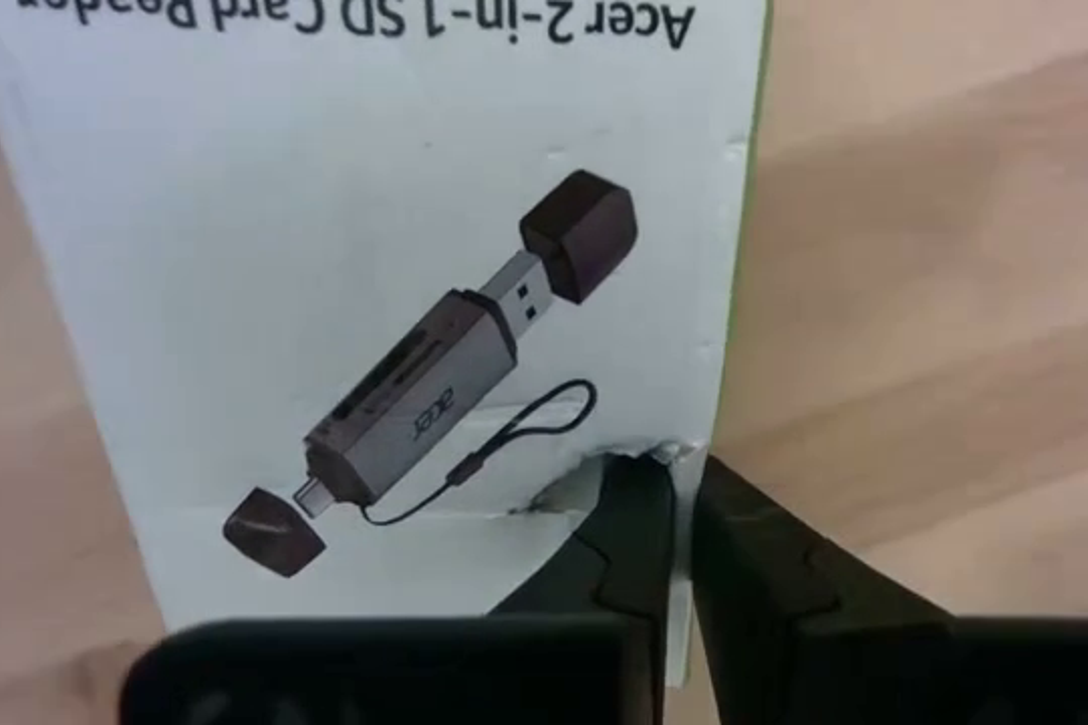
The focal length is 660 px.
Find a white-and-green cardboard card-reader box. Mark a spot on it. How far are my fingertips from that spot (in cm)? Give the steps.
Where the fingertips would meet: at (678, 482), depth ≈ 11.0 cm
White-and-green cardboard card-reader box: at (381, 200), depth ≈ 7.0 cm
Forward = object depth − fingertip depth = 7.0 − 11.0 = -4.0 cm
Right of the fingertips ≈ -3.6 cm
Down from the fingertips ≈ -3.7 cm
Distance = √(forward² + right² + down²) = √((-4.0)² + (-3.6)² + (-3.7)²) = 6.5 cm
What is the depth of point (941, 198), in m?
0.099
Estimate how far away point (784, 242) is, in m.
0.099
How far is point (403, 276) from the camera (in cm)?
7.4
